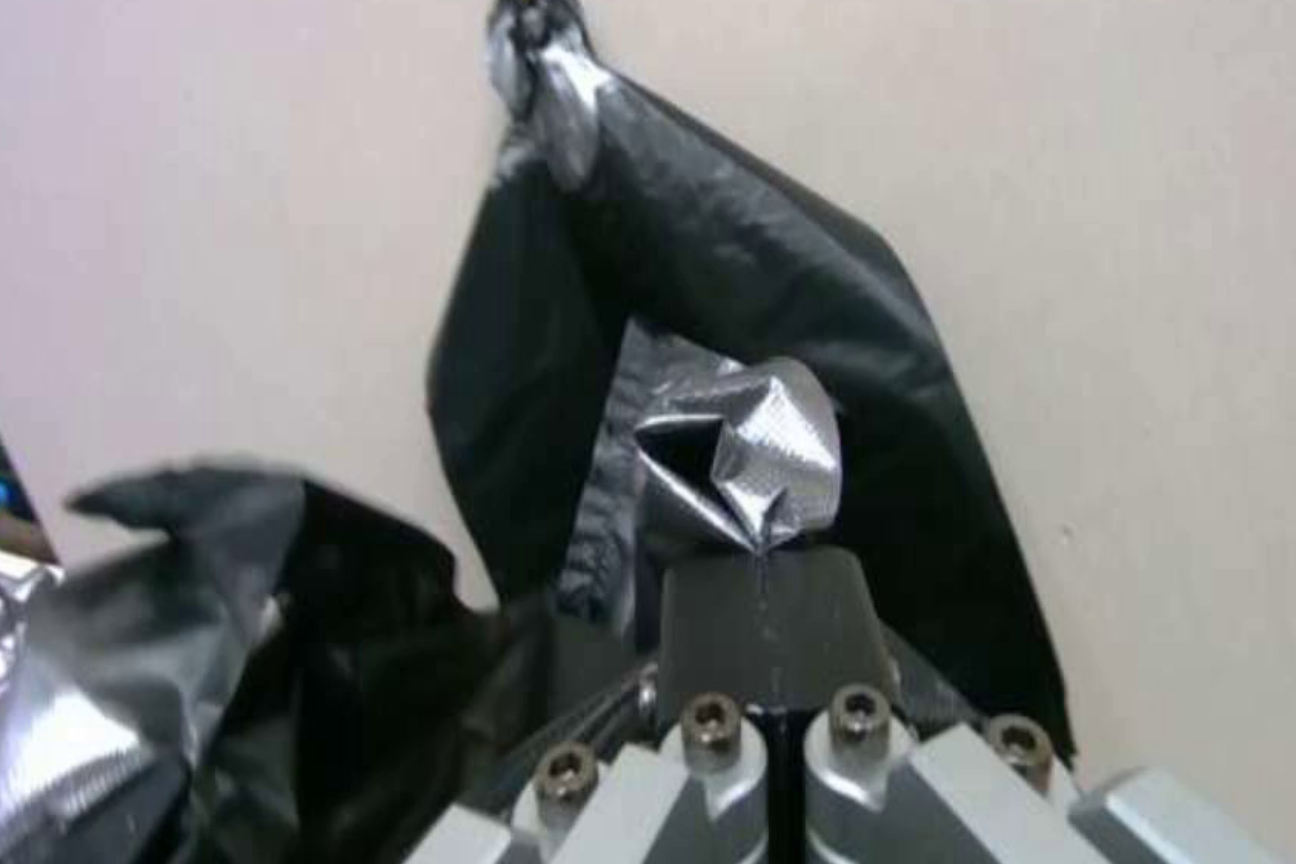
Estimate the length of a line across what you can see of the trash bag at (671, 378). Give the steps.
True span: about 28.6 cm
Endpoints: (444, 464), (913, 288)
Span in pixels = sqrt((913 - 444)^2 + (464 - 288)^2) = 501 px
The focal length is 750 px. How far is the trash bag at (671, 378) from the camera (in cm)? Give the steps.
Depth = focal length * true span / span in pixels = 750 * 28.6 / 501 = 42.8 cm
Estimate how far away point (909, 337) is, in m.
0.375
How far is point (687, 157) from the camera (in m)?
0.400
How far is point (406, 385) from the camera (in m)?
0.520
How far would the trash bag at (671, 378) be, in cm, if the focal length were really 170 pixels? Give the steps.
Depth = focal length * true span / span in pixels = 170 * 28.6 / 501 = 9.7 cm
